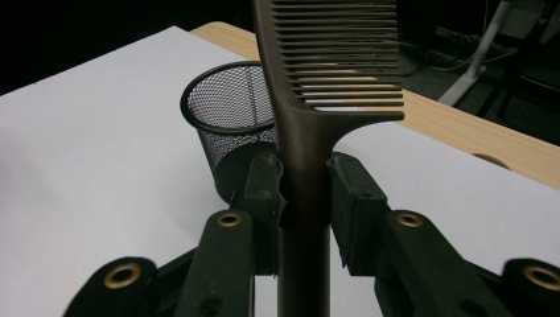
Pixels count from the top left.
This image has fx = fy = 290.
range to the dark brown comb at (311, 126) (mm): 83
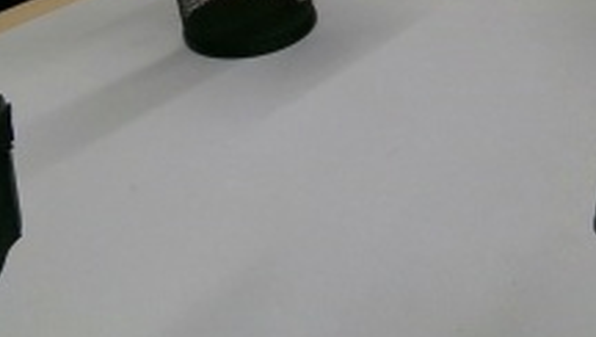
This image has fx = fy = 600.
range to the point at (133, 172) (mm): 270
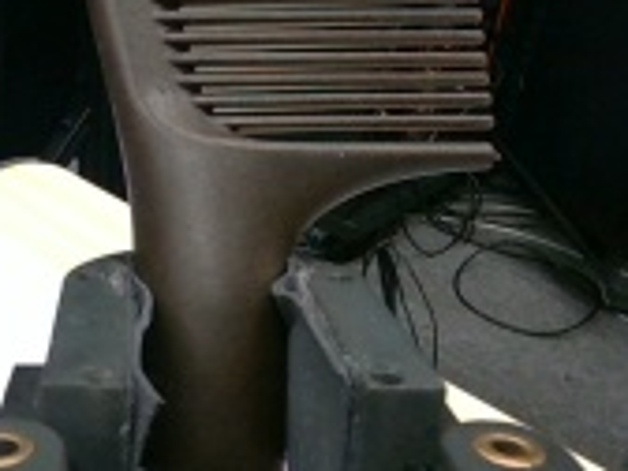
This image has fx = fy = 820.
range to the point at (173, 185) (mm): 89
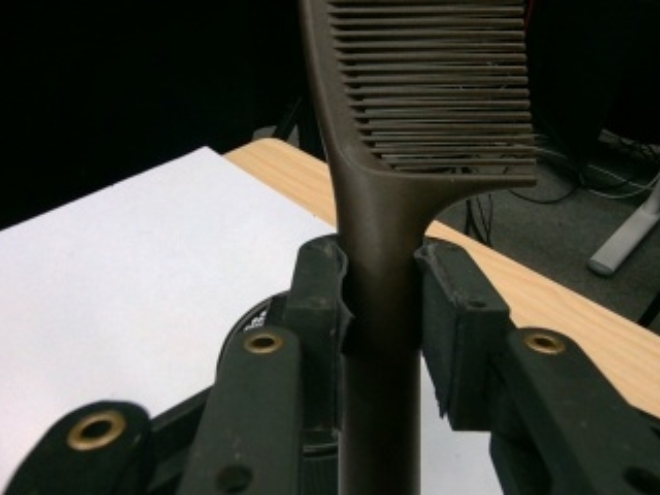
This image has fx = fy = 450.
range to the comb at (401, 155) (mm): 86
